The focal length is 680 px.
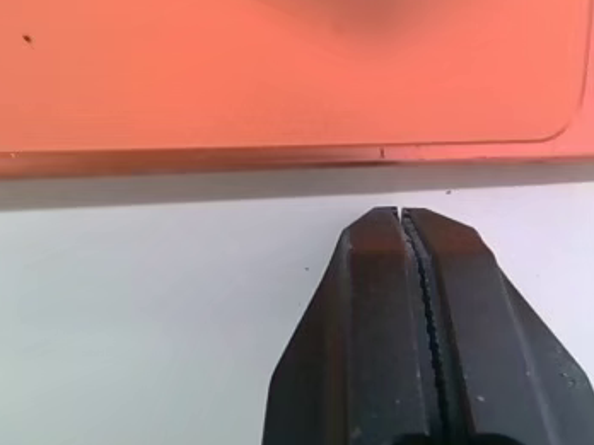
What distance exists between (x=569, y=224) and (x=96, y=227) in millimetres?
82

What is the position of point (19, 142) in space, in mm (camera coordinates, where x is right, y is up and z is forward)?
(-36, 10, 89)

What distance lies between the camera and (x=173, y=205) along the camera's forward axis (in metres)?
0.101

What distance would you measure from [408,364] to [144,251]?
1.95 inches

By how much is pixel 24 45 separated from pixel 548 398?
7.4 centimetres

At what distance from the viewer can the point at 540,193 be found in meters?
0.121

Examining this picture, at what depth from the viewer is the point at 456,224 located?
83 mm

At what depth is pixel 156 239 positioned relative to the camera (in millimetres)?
100

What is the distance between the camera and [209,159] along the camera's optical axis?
3.85 inches

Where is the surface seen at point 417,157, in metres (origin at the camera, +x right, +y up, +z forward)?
(0.020, 0.011, 0.108)

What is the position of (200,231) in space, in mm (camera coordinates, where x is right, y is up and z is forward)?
(-14, -1, 102)

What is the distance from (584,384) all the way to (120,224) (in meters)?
0.066

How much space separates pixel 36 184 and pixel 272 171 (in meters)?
0.033

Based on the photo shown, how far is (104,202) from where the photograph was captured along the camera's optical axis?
10.0cm

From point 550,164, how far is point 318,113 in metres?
0.050

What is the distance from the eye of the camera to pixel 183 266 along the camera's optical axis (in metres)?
0.101

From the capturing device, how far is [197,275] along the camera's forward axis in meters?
0.101

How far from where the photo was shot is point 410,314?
69 millimetres
